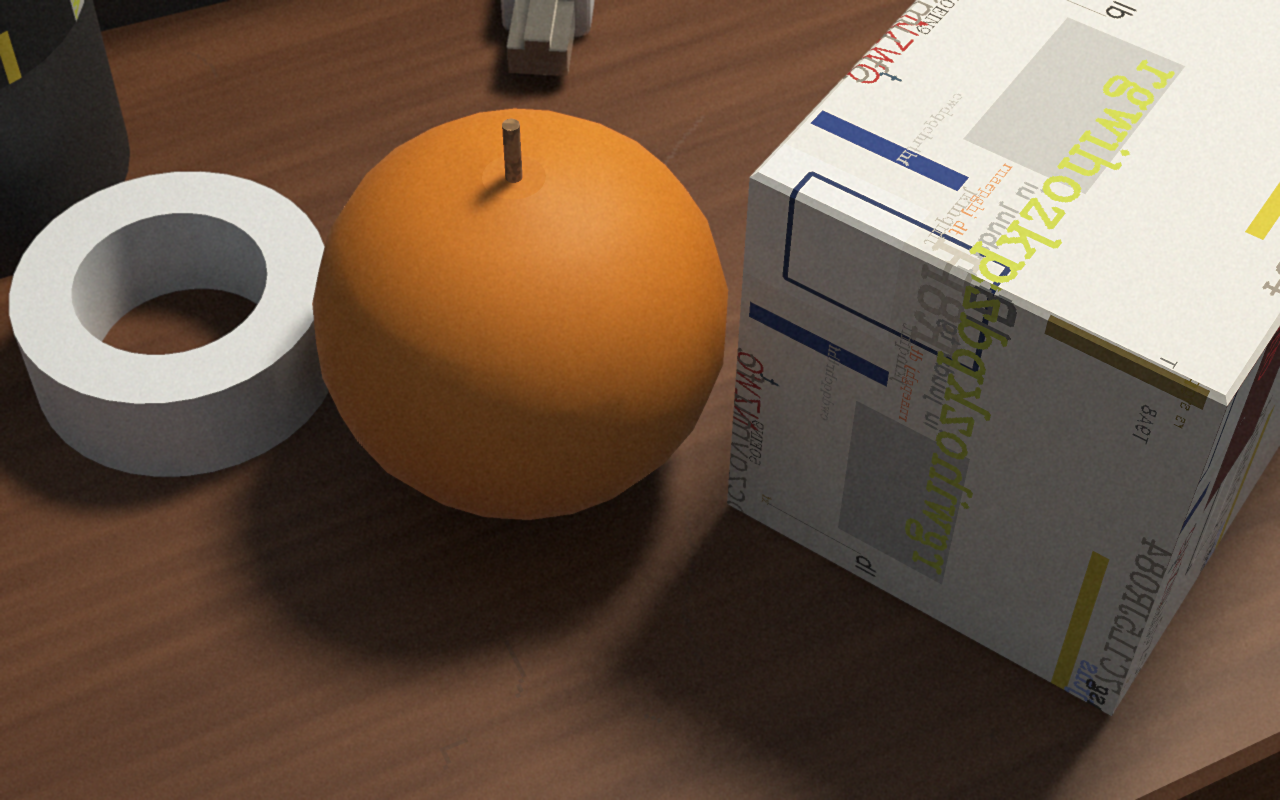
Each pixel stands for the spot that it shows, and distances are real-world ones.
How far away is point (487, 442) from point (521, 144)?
0.044m

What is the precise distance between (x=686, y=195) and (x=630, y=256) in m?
0.022

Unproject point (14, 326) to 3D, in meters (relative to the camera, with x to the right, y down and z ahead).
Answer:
(-0.101, -0.012, 0.320)

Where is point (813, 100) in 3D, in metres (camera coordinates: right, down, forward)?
(0.034, -0.058, 0.384)

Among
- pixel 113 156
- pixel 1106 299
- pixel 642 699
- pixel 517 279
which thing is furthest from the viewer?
pixel 113 156

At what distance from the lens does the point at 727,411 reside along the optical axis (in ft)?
1.098

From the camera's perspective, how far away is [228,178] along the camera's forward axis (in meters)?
0.342

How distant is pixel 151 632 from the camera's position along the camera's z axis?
0.306 metres

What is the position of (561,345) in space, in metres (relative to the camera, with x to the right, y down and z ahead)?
(-0.011, -0.008, 0.278)

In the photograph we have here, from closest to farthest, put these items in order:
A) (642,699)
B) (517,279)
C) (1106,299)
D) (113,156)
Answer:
(1106,299) < (517,279) < (642,699) < (113,156)

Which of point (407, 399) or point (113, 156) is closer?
point (407, 399)

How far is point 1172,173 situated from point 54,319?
0.177 meters

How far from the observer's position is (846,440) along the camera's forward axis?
11.44 inches

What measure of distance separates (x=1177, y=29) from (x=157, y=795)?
0.184m

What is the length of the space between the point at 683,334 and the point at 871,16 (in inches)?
5.38

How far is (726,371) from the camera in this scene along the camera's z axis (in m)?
0.340

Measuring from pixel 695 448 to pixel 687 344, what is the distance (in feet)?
0.141

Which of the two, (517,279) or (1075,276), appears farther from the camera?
(517,279)

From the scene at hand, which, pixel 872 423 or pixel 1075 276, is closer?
pixel 1075 276

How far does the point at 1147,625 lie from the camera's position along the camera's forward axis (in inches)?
11.02

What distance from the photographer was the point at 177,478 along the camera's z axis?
12.79 inches

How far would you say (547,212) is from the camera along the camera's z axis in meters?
0.282

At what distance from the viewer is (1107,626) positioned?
283mm
